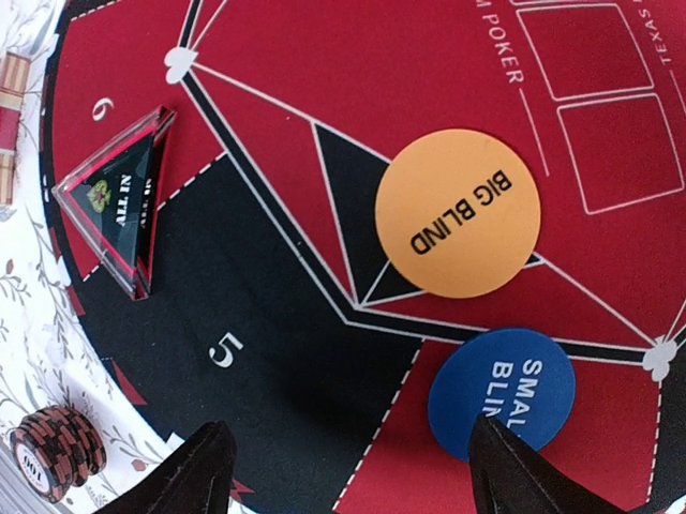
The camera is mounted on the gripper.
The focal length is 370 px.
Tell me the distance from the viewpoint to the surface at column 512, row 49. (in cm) 9.7 centimetres
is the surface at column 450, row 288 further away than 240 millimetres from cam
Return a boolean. false
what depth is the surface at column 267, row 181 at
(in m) 0.113 metres
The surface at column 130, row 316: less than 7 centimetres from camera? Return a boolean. false
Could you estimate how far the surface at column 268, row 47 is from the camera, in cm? 11.1 centimetres
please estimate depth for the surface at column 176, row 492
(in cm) 6.3 centimetres
